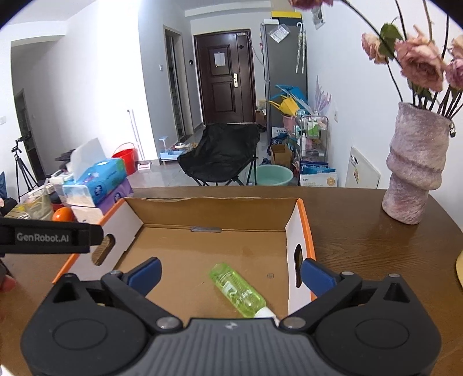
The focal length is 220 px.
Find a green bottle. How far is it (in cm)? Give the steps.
Position in the image: (237, 289)
Opposite edges: (233, 306), (253, 287)
Apparent size = √((253 - 233)² + (306 - 287)²) = 28 px
True size ≈ 3.3 cm
Distance from the camera = focal length · true size / apparent size = 220 · 3.3 / 28 = 25.9 cm
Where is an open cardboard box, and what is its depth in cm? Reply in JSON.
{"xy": [208, 211], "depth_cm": 37.4}
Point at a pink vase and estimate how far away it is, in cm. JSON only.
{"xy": [414, 168], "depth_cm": 28.5}
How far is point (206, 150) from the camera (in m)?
1.65
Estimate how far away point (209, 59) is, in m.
3.66
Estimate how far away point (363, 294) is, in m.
0.07
